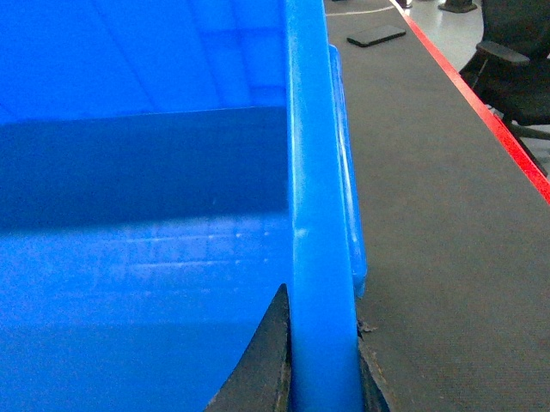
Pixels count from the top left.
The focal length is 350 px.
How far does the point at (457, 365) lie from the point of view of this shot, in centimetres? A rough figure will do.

35 centimetres, roughly.

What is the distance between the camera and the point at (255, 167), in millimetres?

It's roughly 296 millimetres from the lens.

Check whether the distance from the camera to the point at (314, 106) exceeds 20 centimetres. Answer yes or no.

no

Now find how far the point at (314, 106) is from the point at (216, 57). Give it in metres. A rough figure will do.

Around 0.18 metres, point to point.

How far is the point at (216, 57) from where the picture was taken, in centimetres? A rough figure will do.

Somewhere near 26 centimetres.

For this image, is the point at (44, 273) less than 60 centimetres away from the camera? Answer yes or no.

yes

